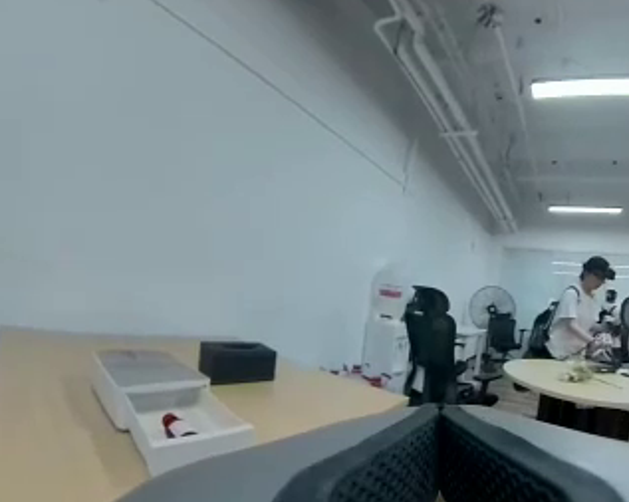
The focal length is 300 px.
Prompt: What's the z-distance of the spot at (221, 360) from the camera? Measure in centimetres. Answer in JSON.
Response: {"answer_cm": 85.2}

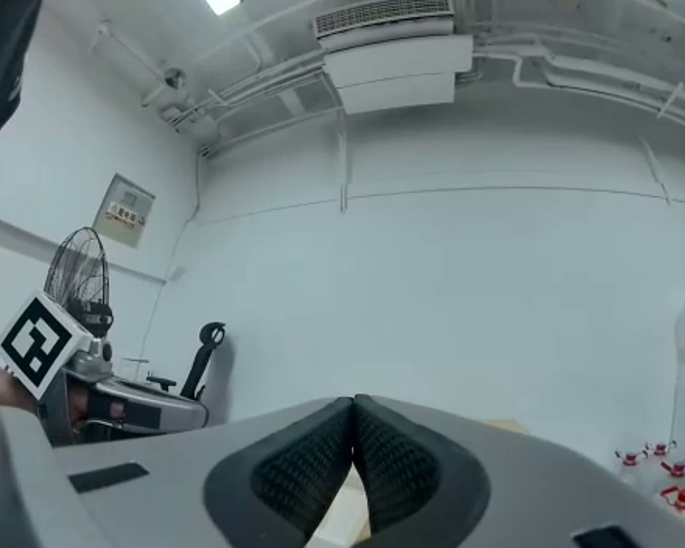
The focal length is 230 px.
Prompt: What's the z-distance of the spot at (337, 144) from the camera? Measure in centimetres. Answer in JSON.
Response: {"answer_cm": 186.4}

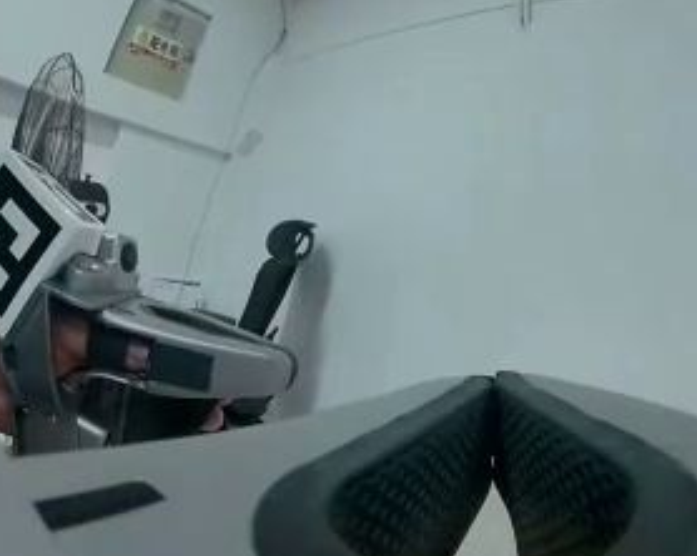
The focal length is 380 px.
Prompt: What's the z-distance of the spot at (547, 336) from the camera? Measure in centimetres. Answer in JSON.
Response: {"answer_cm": 102.7}

